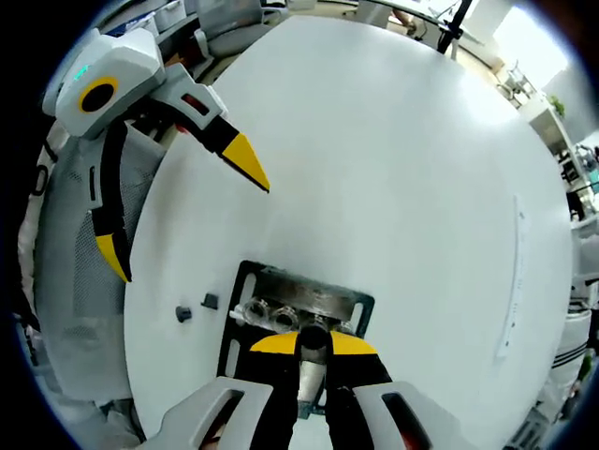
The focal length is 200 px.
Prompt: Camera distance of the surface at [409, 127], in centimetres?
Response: It's 22.3 cm away.

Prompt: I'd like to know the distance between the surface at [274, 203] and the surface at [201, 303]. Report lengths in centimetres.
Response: They're about 12.9 cm apart.

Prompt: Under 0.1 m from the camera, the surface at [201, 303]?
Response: no

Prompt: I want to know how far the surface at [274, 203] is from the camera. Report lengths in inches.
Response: That's 8.0 in.

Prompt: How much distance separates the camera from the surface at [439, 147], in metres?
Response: Estimated at 0.219 m.

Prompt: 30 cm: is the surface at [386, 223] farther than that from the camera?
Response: no

